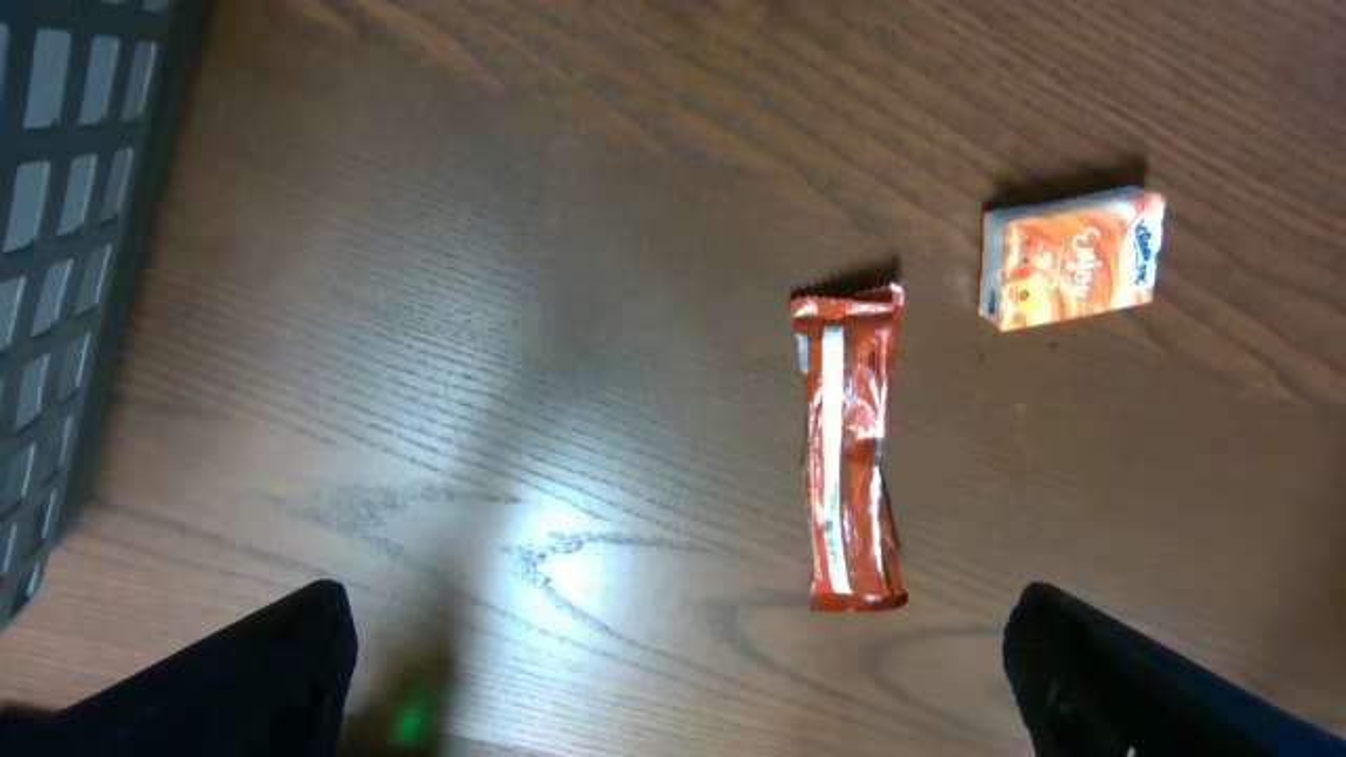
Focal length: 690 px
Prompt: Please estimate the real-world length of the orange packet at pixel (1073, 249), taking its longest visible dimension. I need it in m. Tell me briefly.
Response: 0.075 m end to end.

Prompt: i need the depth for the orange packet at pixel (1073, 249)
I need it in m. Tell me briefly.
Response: Estimated at 0.296 m.

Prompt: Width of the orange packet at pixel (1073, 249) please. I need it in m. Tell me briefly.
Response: roughly 0.052 m

